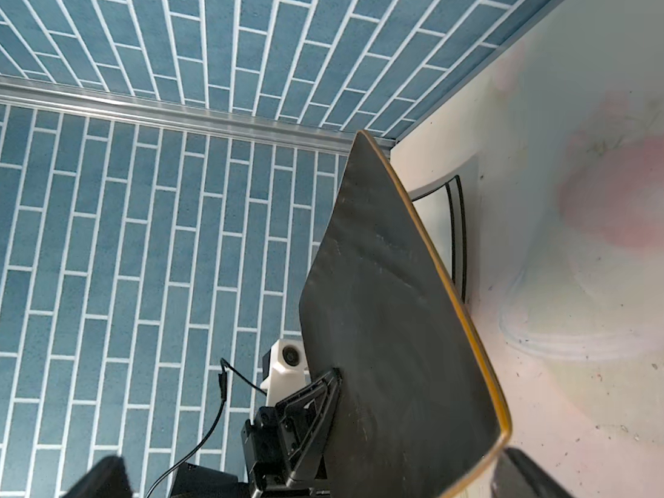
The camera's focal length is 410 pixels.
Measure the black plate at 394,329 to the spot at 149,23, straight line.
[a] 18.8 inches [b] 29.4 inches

a

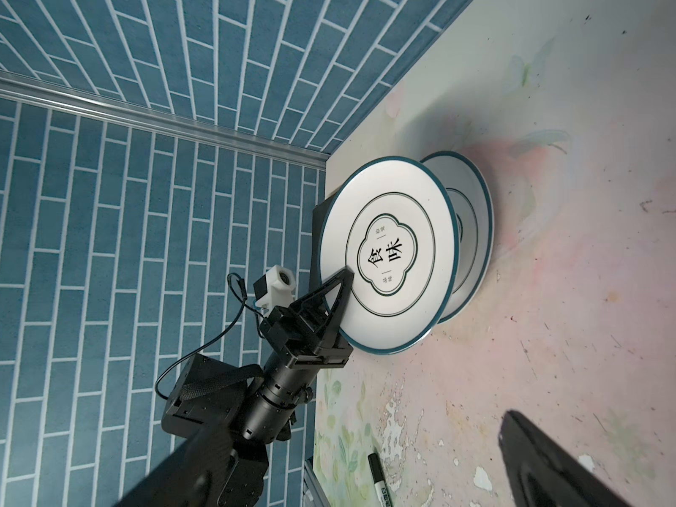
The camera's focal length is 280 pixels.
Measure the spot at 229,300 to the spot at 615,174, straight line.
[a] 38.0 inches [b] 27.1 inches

b

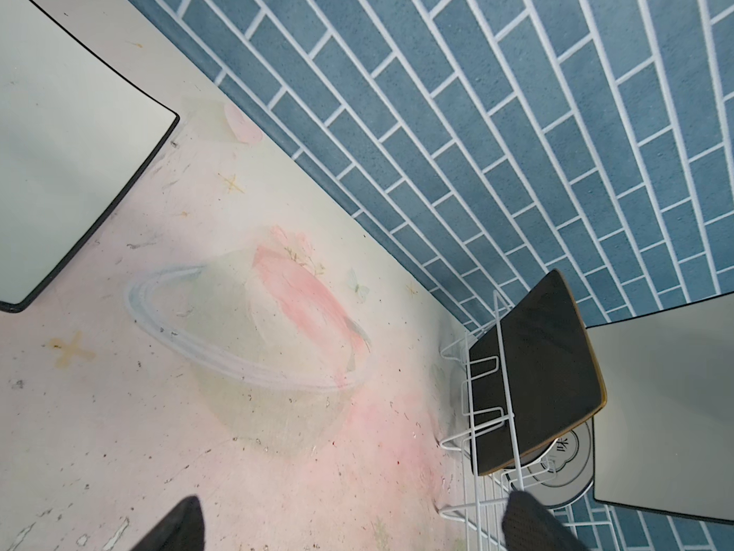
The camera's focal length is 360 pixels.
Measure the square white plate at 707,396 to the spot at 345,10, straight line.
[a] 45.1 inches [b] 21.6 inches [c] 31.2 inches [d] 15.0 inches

b

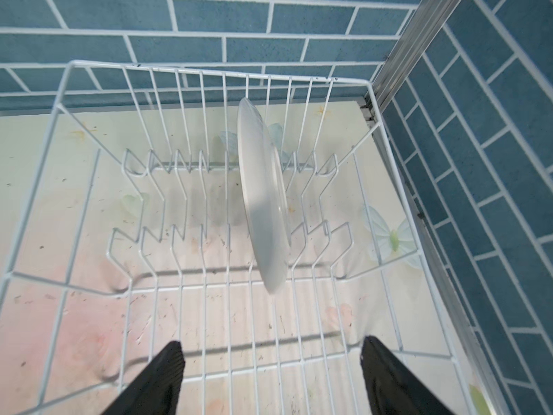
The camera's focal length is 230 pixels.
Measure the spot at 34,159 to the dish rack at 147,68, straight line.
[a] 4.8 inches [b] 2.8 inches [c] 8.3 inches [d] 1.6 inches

c

